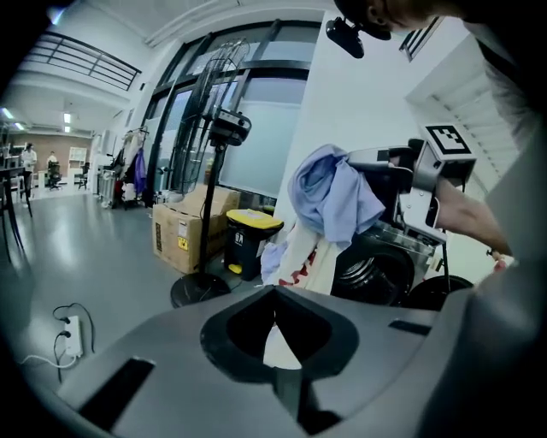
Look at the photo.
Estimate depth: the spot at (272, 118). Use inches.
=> Around 54.3 in.
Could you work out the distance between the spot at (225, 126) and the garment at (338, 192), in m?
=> ~0.602 m
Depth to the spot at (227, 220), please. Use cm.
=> 104.1 cm.
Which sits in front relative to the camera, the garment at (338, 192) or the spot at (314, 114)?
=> It's the garment at (338, 192).
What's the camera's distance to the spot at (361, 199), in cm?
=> The camera is 15.7 cm from the spot at (361, 199).
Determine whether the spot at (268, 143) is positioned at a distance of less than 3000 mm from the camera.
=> yes
